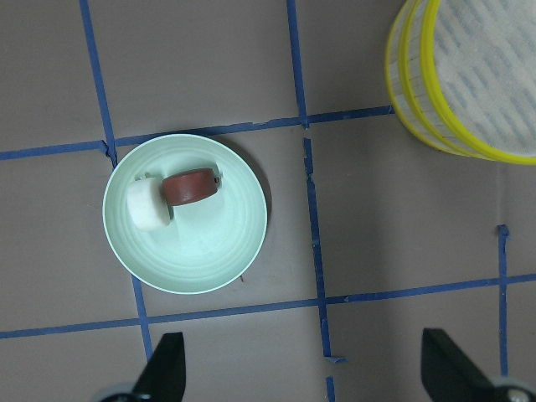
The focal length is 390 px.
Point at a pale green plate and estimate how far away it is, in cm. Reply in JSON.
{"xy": [204, 255], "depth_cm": 50.6}
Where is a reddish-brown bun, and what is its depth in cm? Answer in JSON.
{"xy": [189, 186], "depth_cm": 44.8}
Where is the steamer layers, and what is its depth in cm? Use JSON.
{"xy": [416, 100], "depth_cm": 39.3}
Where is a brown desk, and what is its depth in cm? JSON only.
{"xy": [402, 219], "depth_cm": 50.0}
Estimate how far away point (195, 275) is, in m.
0.504
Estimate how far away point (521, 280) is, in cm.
51.5
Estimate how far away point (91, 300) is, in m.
0.520
